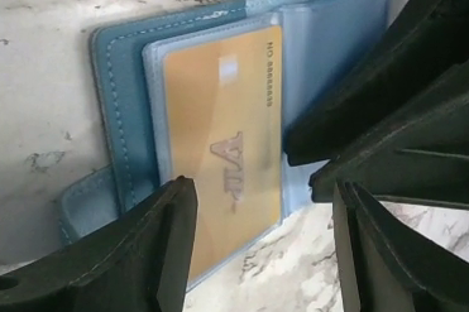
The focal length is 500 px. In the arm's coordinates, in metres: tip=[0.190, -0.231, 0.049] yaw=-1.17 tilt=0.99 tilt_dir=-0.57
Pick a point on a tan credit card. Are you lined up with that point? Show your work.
Tan credit card: at (221, 85)
Spot straight below the gripper: (193, 164)
Gap right in the image ≈ 0.014 m
Gap up in the image ≈ 0.025 m
Image right, in the arm's axes = (cos(yaw), sin(yaw)) = (cos(-1.17), sin(-1.17)) = (0.390, -0.921)
Image up, in the arm's axes = (-sin(yaw), cos(yaw)) = (0.921, 0.390)
Move = gap right × image right + gap up × image up = 0.014 × (0.390, -0.921) + 0.025 × (0.921, 0.390) = (0.028, -0.003) m
Goal = tip + move = (0.190, -0.231) + (0.028, -0.003) = (0.218, -0.234) m
Distance to move = √(0.028² + (-0.003)²) = 0.028 m
Lined up (within 0.02 m)? 0.028 ≥ 0.02, so no
